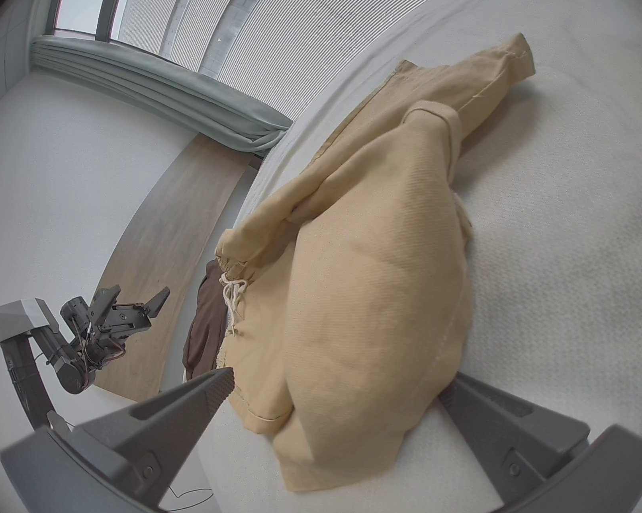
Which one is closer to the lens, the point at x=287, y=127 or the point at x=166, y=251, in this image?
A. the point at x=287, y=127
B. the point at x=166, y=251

B. the point at x=166, y=251

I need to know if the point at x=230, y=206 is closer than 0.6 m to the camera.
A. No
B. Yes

A. No

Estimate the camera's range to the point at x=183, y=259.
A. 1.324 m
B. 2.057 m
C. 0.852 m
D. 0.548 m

C. 0.852 m

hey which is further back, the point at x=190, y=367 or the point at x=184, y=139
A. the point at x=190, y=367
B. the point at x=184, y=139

B. the point at x=184, y=139

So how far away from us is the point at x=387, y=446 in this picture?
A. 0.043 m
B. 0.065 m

B. 0.065 m

